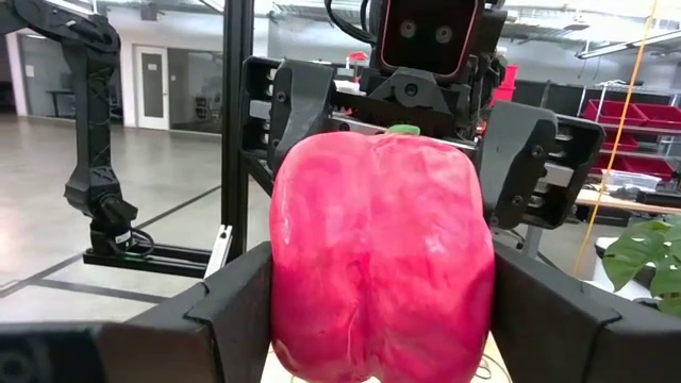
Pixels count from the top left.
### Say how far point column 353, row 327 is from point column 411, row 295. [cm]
1.7cm or so.

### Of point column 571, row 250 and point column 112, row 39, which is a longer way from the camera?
That would be point column 571, row 250.

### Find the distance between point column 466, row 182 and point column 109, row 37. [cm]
That's roughly 61.7cm.

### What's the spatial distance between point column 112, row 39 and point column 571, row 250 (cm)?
~335.2cm

